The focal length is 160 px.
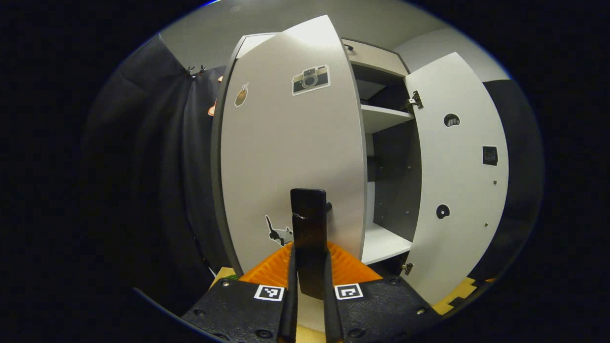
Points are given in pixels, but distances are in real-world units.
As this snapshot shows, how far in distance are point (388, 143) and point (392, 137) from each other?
3.0cm

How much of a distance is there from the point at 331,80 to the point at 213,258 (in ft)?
3.219

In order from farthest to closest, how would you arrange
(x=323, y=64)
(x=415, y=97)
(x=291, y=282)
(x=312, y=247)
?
1. (x=415, y=97)
2. (x=323, y=64)
3. (x=312, y=247)
4. (x=291, y=282)

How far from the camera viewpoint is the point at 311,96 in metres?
0.154

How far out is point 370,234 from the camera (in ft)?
1.669

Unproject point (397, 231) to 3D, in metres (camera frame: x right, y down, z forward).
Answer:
(0.329, 0.239, 0.450)

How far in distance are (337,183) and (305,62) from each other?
0.174 metres

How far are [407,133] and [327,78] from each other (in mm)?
372

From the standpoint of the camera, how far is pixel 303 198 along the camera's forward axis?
0.108 m

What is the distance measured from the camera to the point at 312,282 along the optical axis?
0.110m

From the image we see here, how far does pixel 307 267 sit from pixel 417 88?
491 millimetres

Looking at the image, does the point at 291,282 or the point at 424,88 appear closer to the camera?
the point at 291,282

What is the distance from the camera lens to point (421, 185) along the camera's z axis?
33.7 cm

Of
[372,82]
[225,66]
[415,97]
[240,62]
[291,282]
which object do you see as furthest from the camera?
[225,66]

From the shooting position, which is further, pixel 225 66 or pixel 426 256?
pixel 225 66

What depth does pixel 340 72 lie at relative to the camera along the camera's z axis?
0.464 ft

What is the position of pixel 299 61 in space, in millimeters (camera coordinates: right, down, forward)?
(-9, -165, 160)

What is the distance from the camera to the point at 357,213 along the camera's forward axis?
0.139 metres

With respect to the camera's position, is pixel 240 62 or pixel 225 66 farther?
pixel 225 66

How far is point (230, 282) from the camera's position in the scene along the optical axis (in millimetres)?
60

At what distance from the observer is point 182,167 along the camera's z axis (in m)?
0.594

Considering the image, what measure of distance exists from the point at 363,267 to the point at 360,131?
0.129 meters

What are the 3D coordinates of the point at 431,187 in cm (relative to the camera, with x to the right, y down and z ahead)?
(31.8, 4.3, 29.9)
